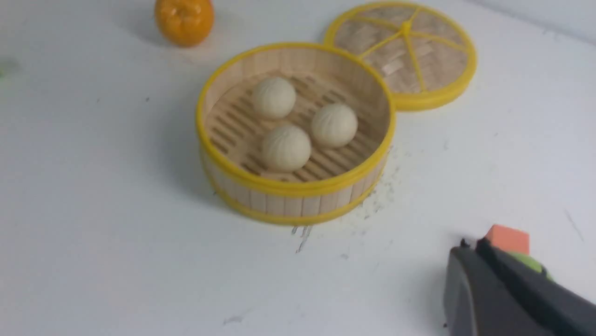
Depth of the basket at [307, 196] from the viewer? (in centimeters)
40.9 cm
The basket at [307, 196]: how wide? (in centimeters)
20.4 cm
